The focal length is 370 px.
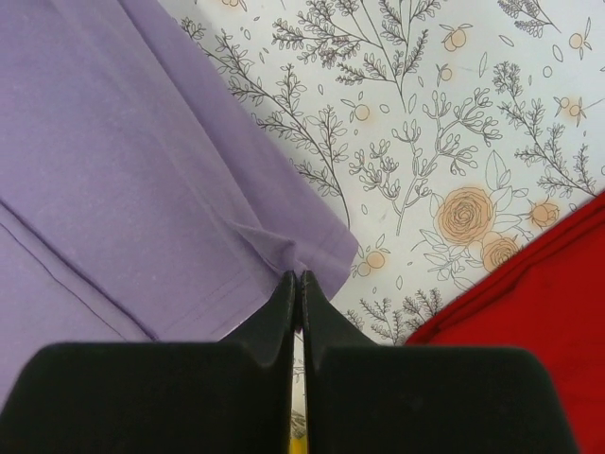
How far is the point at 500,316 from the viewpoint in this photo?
0.24 m

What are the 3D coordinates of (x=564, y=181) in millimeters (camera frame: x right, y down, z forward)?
(173, -33, 243)

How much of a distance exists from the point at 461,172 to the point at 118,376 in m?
0.24

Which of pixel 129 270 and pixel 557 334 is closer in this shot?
pixel 129 270

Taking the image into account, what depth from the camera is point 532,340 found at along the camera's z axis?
0.817ft

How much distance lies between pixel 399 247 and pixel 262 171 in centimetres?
10.9

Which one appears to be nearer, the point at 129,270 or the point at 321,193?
the point at 129,270

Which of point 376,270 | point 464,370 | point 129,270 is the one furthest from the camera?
point 376,270

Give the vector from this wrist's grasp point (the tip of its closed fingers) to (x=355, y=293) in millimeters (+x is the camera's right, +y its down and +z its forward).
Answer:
(37, 23, 102)

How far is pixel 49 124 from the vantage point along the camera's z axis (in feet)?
0.58

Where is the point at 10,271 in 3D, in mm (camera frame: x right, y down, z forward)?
(-152, 21, 191)

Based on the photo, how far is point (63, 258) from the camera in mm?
192

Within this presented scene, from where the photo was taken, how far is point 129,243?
0.20m

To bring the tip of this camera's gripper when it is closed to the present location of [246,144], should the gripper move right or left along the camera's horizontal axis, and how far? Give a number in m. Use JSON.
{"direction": "left", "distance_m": 0.027}

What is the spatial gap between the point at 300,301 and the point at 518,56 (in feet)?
0.69

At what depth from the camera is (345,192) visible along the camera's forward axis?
0.761 ft

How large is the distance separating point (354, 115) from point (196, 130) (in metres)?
0.09

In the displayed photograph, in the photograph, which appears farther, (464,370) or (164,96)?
(164,96)

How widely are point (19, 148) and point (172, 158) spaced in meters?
0.07

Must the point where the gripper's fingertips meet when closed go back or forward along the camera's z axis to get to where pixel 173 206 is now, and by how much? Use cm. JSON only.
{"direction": "forward", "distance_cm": 4.2}

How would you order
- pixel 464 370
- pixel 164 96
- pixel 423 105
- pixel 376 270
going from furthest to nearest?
pixel 376 270 → pixel 423 105 → pixel 164 96 → pixel 464 370

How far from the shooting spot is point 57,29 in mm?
175

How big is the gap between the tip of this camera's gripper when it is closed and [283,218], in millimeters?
51

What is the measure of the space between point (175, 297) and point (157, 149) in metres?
0.08

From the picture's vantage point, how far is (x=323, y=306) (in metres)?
0.10

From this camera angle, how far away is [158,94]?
173 mm

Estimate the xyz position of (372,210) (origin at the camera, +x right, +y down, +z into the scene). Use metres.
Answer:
(0.045, -0.013, 0.237)
